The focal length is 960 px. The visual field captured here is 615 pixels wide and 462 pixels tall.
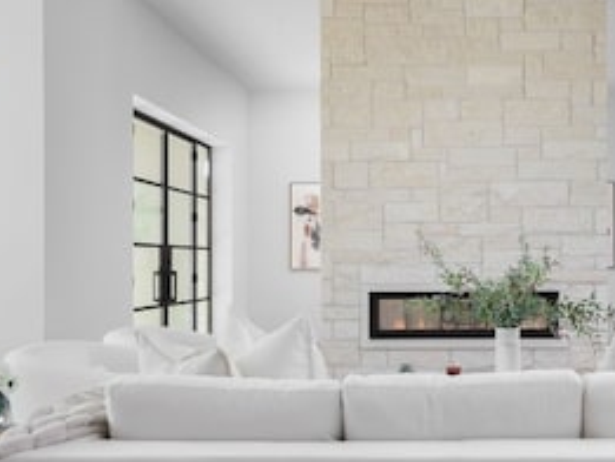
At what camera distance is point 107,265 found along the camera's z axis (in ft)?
20.2

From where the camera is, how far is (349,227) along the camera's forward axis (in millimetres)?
5979

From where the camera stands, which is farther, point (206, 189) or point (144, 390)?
point (206, 189)

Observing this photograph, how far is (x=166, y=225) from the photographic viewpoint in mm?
8159

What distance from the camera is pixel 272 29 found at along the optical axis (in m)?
7.49

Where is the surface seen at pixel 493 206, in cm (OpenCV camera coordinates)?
(116, -16, 586)

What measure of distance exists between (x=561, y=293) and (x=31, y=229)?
3.05 meters

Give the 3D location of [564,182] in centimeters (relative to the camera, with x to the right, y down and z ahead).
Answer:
(159, -30, 579)

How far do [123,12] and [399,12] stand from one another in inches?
71.2

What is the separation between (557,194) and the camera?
5796 mm

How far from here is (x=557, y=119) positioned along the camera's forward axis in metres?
5.81

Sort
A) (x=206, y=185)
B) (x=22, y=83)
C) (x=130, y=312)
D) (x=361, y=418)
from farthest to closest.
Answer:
(x=206, y=185)
(x=130, y=312)
(x=22, y=83)
(x=361, y=418)

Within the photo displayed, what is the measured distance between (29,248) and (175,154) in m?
3.23

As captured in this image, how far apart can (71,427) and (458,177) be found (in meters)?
3.83

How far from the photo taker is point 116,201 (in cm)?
631

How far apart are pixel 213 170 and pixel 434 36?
13.1 feet

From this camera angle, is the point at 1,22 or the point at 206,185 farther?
the point at 206,185

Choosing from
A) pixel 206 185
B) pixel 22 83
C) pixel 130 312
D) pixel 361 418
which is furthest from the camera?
pixel 206 185

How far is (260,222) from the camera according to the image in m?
9.99

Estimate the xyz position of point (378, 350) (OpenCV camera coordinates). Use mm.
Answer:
(447, 746, 5967)

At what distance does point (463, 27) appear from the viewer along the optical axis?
19.3ft

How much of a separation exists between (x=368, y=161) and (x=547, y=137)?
1.12 m

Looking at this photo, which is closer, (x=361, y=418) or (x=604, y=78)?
(x=361, y=418)
